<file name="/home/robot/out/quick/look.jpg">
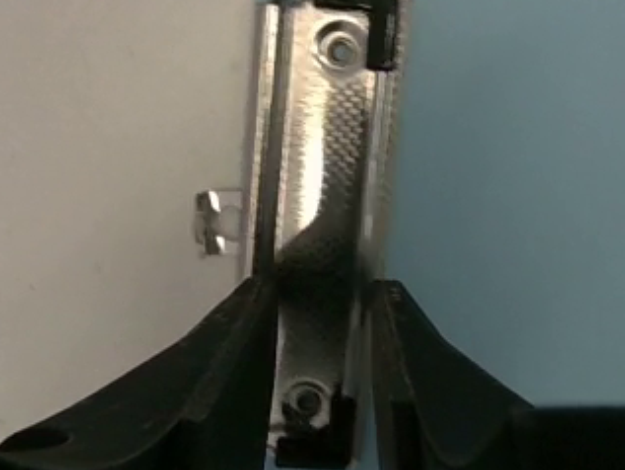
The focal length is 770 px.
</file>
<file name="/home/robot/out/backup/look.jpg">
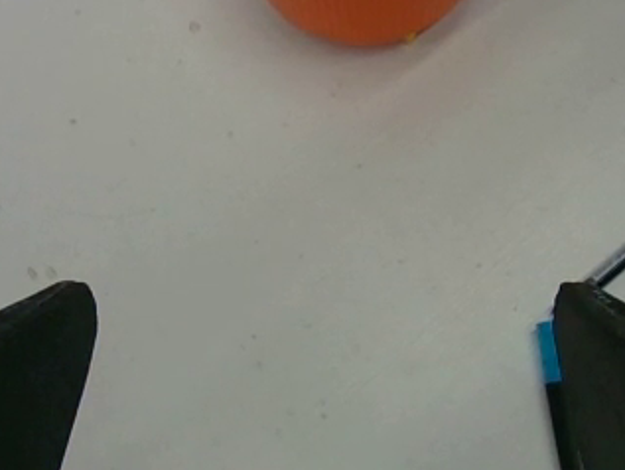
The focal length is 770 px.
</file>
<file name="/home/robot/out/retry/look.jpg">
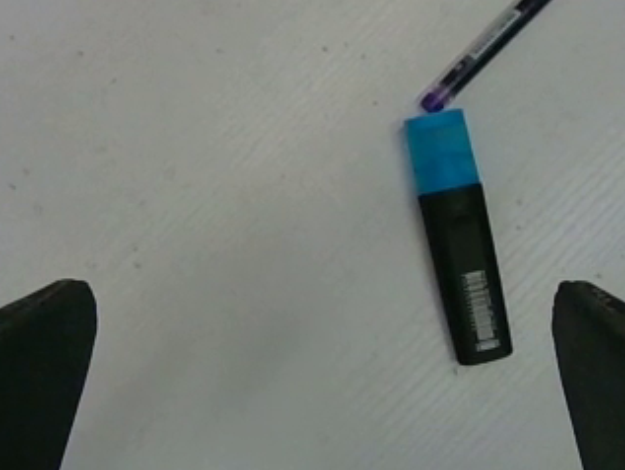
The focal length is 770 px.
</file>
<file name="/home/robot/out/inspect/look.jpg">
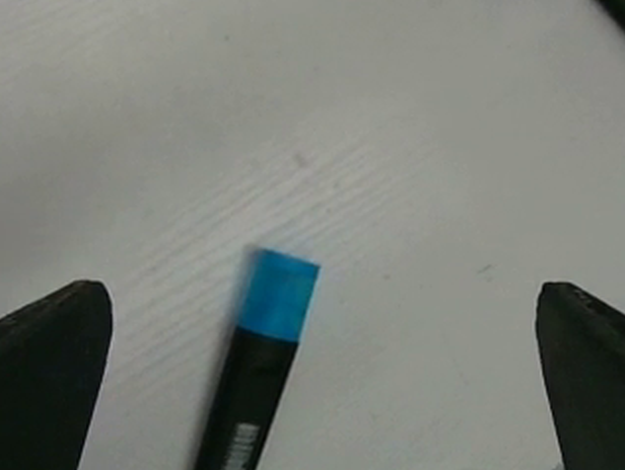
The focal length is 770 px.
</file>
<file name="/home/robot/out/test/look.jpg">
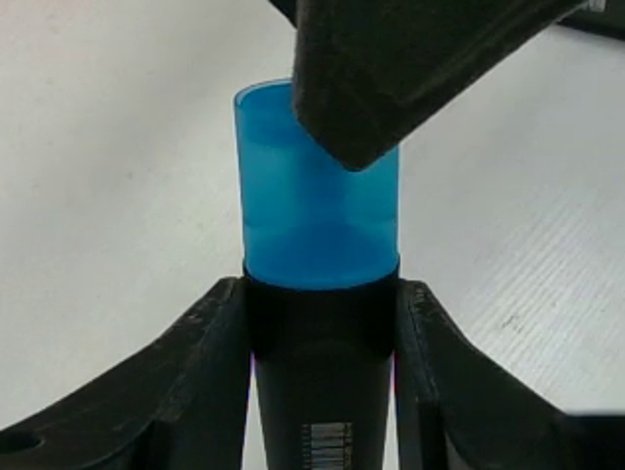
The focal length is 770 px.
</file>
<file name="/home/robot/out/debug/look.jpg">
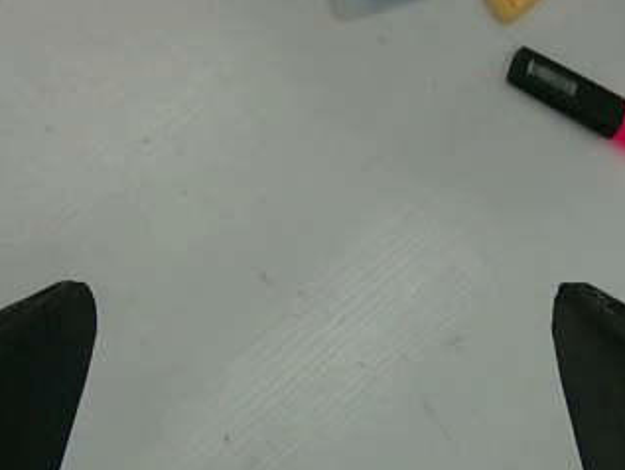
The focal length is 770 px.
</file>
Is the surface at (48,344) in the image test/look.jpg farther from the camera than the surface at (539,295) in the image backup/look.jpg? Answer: No.
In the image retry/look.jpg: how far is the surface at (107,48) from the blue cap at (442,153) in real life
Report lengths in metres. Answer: 0.144
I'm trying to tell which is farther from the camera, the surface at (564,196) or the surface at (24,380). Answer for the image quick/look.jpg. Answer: surface at (24,380)
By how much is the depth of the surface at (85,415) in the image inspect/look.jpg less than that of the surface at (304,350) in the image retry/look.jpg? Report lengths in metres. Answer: 0.179
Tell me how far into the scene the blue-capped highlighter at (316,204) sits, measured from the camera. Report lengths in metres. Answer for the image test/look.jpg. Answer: 0.120
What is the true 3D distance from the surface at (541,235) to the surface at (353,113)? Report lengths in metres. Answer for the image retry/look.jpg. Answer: 0.096
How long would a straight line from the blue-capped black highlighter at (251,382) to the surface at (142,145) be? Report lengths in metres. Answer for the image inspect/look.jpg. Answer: 0.099
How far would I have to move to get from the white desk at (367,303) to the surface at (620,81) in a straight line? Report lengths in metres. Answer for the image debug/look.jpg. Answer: 0.215
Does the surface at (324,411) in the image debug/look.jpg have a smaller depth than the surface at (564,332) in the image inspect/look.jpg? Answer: No.
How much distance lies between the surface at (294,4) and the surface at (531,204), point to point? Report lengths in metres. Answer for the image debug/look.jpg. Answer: 0.172
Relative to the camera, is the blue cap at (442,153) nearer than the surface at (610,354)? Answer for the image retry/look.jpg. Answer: No.
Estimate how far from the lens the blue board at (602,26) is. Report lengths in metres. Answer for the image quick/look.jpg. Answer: 0.139
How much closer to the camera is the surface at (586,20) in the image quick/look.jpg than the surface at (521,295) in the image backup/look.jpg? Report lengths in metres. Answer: 0.283
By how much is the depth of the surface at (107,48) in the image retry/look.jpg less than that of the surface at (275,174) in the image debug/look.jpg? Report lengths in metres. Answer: 0.070
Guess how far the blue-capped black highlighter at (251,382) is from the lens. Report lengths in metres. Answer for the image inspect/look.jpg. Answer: 0.300
